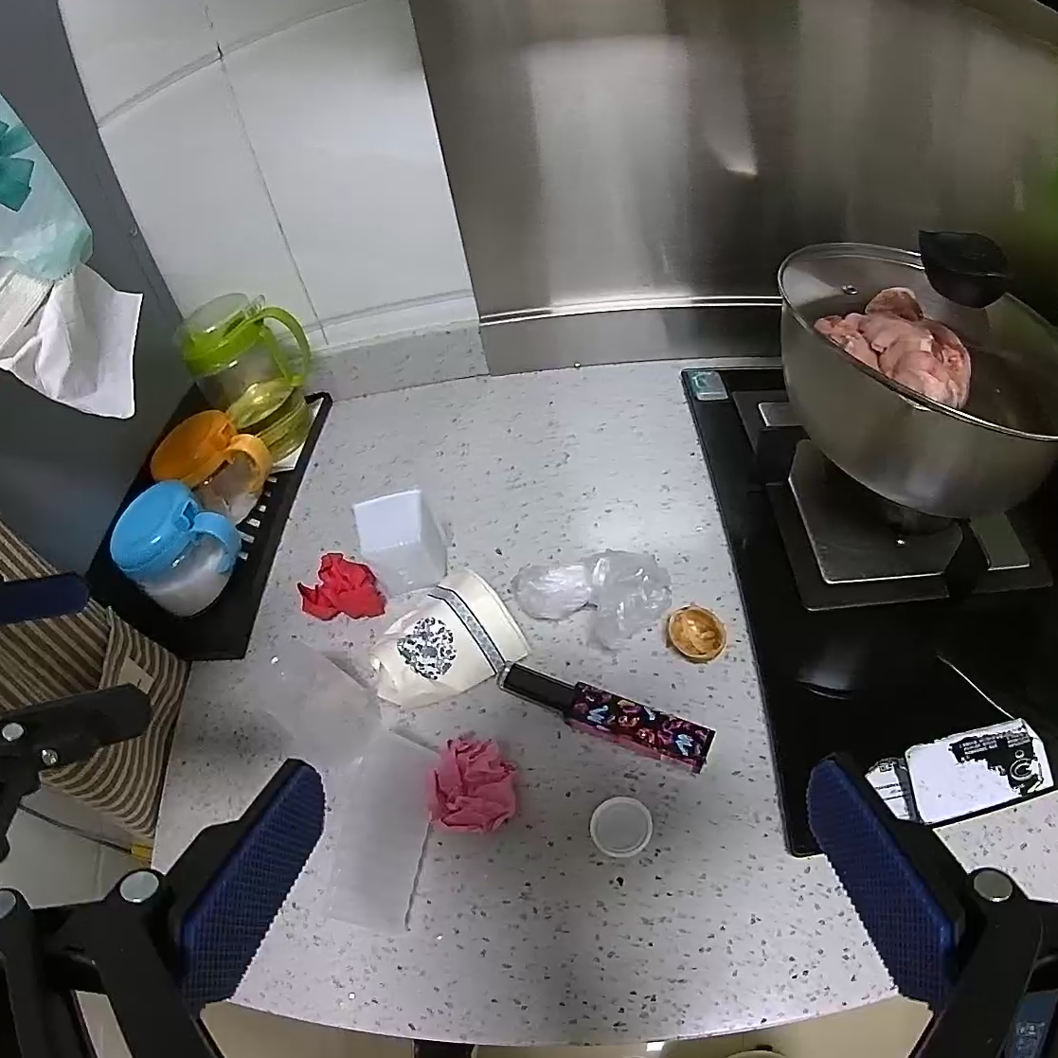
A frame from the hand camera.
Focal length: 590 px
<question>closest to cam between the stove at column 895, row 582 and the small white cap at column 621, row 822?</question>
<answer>the small white cap</answer>
